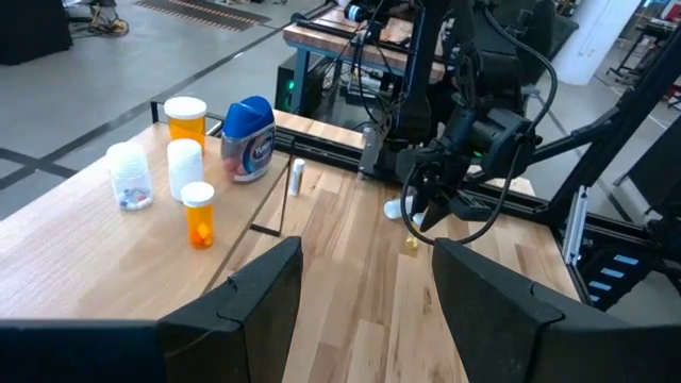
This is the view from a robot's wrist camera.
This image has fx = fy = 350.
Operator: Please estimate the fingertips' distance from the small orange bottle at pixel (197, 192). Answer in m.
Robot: around 0.230m
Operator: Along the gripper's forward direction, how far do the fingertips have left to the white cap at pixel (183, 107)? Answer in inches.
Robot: around 12.4in
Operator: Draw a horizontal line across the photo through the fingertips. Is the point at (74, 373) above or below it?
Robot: below
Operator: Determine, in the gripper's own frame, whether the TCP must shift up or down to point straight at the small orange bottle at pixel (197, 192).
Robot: down
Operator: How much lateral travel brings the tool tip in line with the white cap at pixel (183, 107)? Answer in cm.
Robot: 19.8cm to the left
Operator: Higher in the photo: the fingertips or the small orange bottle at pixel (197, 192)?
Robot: the small orange bottle at pixel (197, 192)
